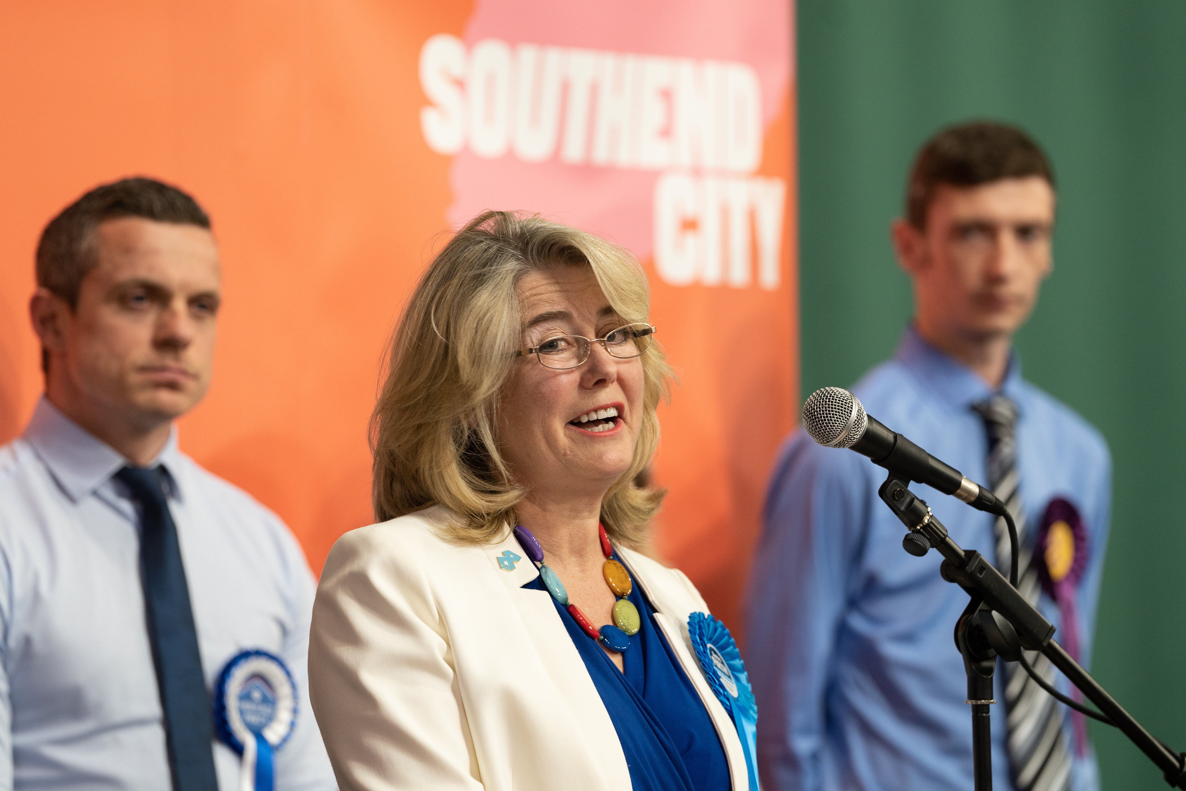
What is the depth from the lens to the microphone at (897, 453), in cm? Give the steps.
Opposite edges: (805, 404), (1001, 503)
Actual size across the view ≈ 17.1 cm
Size in pixels = √((1001 - 805)² + (503 - 404)²) = 220 px
Focal length ≈ 4260 px
Distance = focal length · actual size / size in pixels = 4260 · 17.1 / 220 = 331.1 cm
